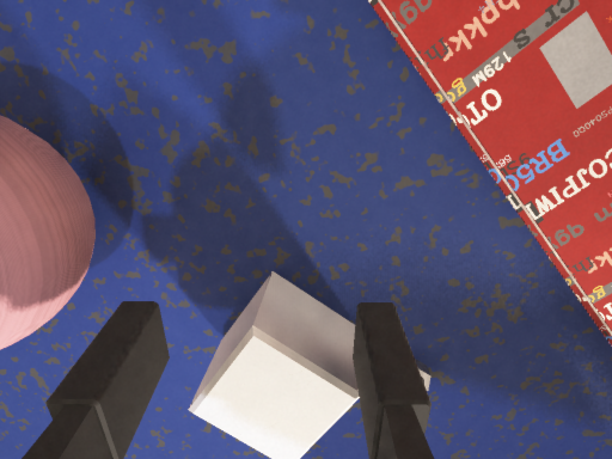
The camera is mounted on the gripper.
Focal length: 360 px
Measure how much further back the surface at (194,349) is relative to the cube near (280,372). (Unit: centimeters)
Around 3.7 cm, I think.

Is the surface at (342,454) or the surface at (155,183) the nearer one?
That would be the surface at (155,183).

What's the camera's distance to the surface at (221,44)? (Unit: centimeters)
Depth: 8.8 cm.

How far does the camera sit from the surface at (187,78)? (Unit: centimeters)
Depth: 9.1 cm.

What's the camera depth reading for the surface at (563,202)? (Unit: centimeters)
That's 8.4 cm.

i need the depth for the surface at (250,433)
(Unit: centimeters)
8.8 cm, roughly.

